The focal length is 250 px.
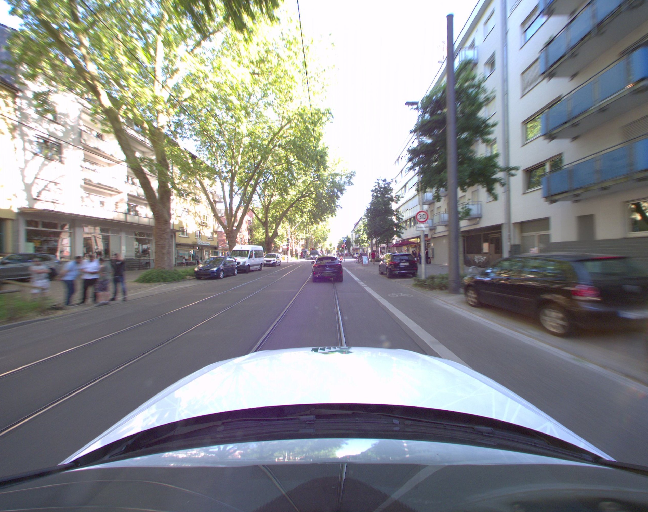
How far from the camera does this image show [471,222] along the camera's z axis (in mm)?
18964

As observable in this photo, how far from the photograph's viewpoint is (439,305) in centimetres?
721

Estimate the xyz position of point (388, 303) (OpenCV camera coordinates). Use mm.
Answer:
(1991, 1441, 7605)

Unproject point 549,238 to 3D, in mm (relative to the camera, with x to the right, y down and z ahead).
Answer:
(11801, -917, 12755)

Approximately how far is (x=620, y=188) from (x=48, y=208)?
33.0 m

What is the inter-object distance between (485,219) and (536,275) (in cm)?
1450

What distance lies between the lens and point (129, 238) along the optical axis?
2578 cm

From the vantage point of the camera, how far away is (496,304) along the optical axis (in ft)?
19.4

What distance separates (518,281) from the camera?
5162mm

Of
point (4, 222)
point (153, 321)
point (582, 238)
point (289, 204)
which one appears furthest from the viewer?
point (289, 204)

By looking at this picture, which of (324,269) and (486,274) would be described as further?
(324,269)

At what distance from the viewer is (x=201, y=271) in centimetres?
1659

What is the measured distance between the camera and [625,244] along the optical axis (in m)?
9.01

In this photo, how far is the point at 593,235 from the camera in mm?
10135

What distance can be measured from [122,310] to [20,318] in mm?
2115

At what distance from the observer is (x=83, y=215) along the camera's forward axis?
64.3ft

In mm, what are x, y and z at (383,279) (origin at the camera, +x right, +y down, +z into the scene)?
(3534, 1357, 14576)

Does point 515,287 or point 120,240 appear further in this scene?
point 120,240

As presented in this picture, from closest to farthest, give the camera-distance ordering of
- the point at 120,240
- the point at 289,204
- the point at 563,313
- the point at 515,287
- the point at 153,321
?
the point at 563,313
the point at 515,287
the point at 153,321
the point at 120,240
the point at 289,204

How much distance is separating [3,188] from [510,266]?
2720 centimetres

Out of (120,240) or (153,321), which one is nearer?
(153,321)

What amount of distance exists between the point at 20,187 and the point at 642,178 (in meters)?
32.2

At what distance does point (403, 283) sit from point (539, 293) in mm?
7780
